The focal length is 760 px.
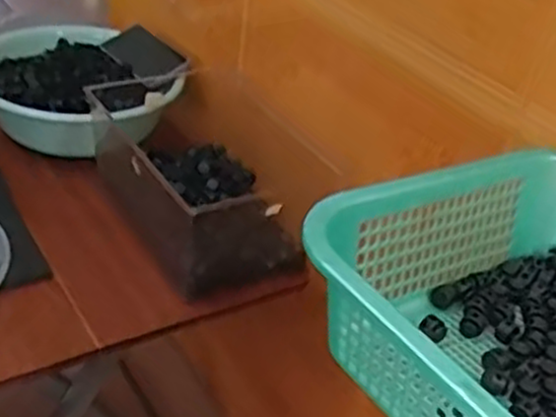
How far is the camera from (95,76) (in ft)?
3.56

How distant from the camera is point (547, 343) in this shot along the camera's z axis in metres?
0.54

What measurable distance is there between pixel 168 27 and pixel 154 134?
21.7 centimetres

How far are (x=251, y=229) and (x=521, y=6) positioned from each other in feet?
1.23

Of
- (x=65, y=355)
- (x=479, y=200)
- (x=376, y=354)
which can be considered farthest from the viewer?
(x=65, y=355)

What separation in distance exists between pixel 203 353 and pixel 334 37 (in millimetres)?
513

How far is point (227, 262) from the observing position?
0.88 m

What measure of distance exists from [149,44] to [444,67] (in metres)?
0.55

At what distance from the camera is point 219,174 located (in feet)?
3.31

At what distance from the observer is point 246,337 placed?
1162 millimetres

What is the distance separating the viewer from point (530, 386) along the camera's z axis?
49.6 cm

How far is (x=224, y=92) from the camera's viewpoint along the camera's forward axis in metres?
1.07

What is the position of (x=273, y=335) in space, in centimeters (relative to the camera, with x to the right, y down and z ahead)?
(-0.7, 19.6, 116.4)

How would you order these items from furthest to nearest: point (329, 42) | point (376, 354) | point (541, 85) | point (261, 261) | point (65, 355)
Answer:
point (329, 42)
point (261, 261)
point (65, 355)
point (541, 85)
point (376, 354)

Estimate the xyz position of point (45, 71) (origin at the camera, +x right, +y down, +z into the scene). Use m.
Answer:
(-0.343, -0.203, 1.114)

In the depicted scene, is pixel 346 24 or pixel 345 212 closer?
pixel 345 212

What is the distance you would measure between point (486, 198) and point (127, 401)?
0.70 m

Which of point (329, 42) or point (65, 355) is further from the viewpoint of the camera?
point (329, 42)

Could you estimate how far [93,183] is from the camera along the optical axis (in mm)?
1024

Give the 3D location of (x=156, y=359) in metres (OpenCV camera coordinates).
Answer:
(-0.178, 0.220, 1.098)

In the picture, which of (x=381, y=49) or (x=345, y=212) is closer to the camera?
(x=345, y=212)

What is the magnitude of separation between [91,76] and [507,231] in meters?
0.68

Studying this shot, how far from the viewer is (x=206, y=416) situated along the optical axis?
1.21m
